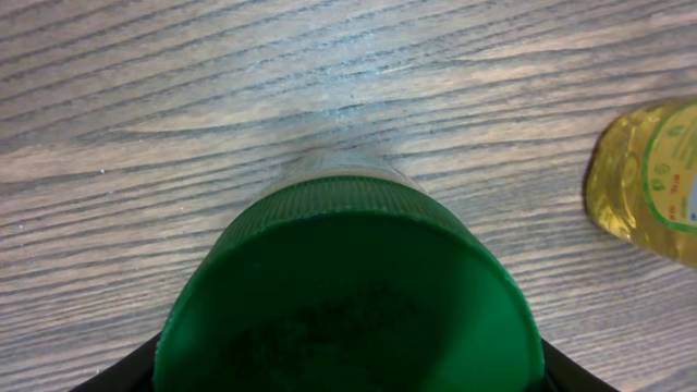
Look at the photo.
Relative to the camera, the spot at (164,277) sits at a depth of 145 millimeters.
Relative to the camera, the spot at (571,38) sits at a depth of 147 millimeters.
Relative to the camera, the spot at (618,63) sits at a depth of 150 millimeters.
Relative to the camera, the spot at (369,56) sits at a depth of 142 millimeters.
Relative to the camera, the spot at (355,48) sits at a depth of 141 millimeters.
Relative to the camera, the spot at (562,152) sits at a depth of 153 millimeters.
